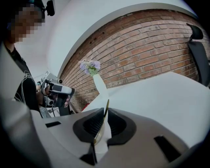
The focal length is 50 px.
When the point at (147,115) and the point at (81,91) are compared by distance to the camera, the closer is the point at (147,115).
The point at (105,102) and the point at (123,86) are 269 millimetres apart.
Along the camera's viewing axis, the point at (103,94) is 412 millimetres out.
